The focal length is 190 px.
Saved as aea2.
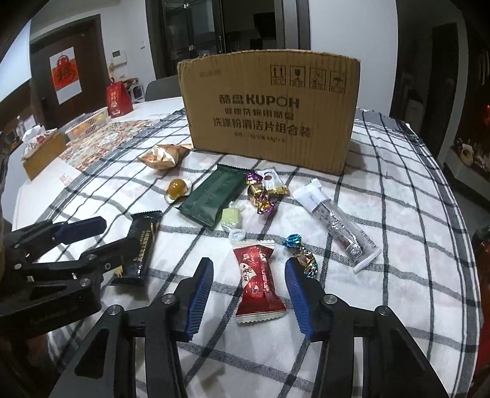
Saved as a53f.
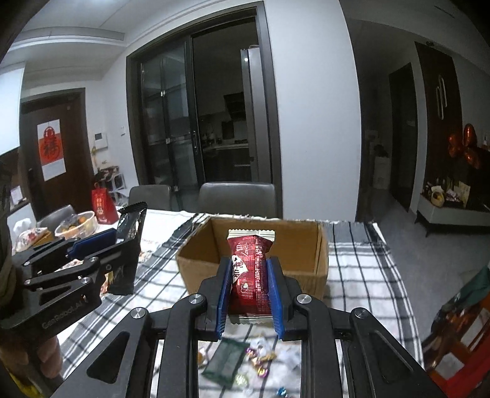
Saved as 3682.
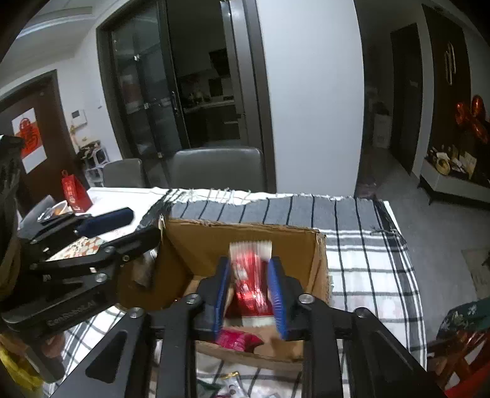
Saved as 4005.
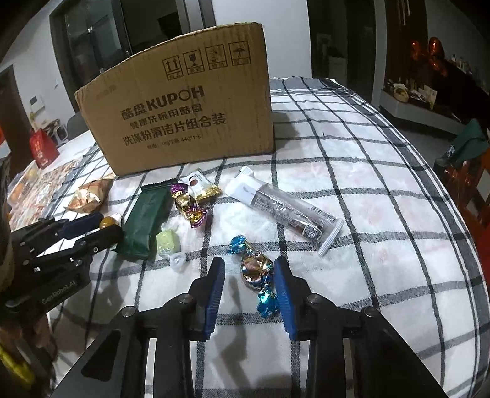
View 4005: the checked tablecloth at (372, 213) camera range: 148 mm.
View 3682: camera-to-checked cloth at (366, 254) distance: 334 mm.
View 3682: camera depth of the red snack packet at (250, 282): 107 mm.
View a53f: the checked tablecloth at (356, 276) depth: 380 mm.
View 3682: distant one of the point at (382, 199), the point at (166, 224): The point at (382, 199).
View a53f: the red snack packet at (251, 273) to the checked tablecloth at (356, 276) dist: 405 mm.
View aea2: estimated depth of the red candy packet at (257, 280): 125 mm.
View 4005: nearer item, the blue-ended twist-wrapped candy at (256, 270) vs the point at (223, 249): The blue-ended twist-wrapped candy at (256, 270).
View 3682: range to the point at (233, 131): 3293 mm.
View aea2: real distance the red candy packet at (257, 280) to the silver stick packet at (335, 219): 94 mm.
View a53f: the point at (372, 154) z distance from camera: 2882 mm.
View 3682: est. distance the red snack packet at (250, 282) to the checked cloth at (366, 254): 342 mm.
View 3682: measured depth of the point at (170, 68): 1190 mm.
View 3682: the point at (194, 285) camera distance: 326 mm.
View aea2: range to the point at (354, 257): 141 mm.
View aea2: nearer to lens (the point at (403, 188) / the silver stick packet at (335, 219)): The silver stick packet at (335, 219).
